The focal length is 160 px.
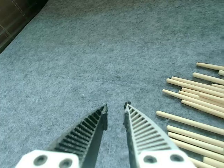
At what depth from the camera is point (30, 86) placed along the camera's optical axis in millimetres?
298

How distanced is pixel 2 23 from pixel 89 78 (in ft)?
1.244

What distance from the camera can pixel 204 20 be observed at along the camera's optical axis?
251 millimetres

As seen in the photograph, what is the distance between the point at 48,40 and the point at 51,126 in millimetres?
229

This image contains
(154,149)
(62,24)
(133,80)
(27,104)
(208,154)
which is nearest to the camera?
(154,149)

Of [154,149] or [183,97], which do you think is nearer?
[154,149]

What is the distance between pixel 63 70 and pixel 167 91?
189 millimetres

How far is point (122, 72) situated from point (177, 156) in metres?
0.177

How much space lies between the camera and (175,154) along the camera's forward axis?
0.075m

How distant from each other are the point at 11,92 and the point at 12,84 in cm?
2.1

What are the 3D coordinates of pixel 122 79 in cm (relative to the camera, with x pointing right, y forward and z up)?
(1.7, 23.7, 0.7)

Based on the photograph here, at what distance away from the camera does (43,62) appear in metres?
0.330

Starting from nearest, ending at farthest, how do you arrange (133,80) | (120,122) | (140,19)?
(120,122), (133,80), (140,19)

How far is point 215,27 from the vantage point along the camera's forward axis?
236 millimetres

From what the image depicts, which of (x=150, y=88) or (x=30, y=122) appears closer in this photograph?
(x=150, y=88)

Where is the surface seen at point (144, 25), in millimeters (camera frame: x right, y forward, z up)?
(60, 293, 108)

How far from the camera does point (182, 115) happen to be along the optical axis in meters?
0.180

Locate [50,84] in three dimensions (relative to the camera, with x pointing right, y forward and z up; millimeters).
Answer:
(-109, 284, -1)

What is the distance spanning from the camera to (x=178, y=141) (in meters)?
0.162

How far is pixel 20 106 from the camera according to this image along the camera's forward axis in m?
0.276

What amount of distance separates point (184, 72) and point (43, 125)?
21.4 cm

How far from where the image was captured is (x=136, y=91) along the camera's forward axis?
21.7 centimetres

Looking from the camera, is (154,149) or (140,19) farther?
(140,19)
